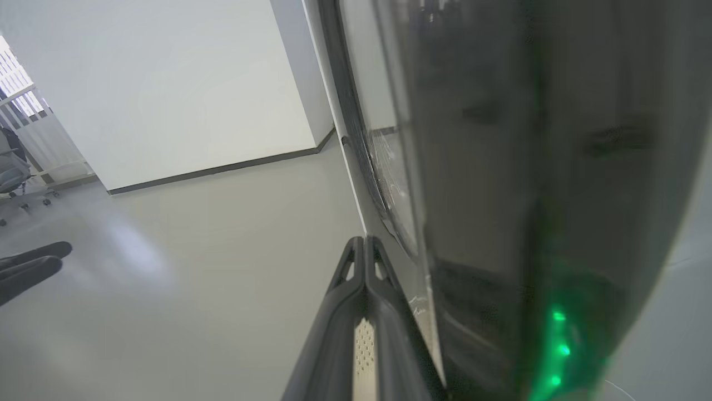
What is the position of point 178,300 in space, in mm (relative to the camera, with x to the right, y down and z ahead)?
(-482, 280, 739)

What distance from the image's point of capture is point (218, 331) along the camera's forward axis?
0.617 metres

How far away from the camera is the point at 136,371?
1.856 ft

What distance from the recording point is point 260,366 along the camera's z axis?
1.717 ft

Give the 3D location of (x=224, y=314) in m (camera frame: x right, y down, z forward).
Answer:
(-0.315, 0.282, 0.657)

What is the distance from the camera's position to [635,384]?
246mm

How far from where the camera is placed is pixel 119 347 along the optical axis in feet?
2.080

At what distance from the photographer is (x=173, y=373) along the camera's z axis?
1.796 ft

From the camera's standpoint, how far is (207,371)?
0.534 metres

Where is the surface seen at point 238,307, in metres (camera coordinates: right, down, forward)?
(-0.284, 0.267, 0.668)

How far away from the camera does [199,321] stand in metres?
0.657

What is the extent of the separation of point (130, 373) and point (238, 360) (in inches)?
10.03

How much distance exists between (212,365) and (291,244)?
36.2 cm

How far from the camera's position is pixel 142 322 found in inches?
27.27
